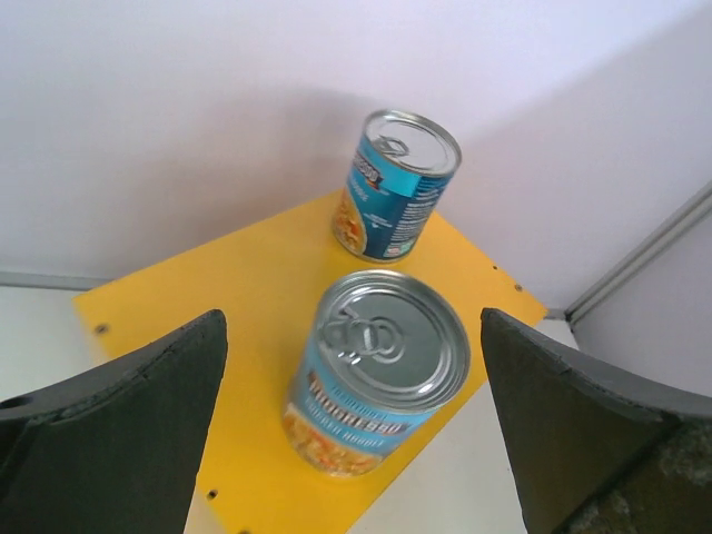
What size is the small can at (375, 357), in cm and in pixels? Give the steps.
Physical size: about 13.3 cm
Opposite edges: (291, 442), (439, 295)
Size in the image = sqrt((439 - 291)^2 + (442 - 295)^2) = 209 px
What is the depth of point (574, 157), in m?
0.637
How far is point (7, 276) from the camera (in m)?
0.665
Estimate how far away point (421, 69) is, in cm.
50.0
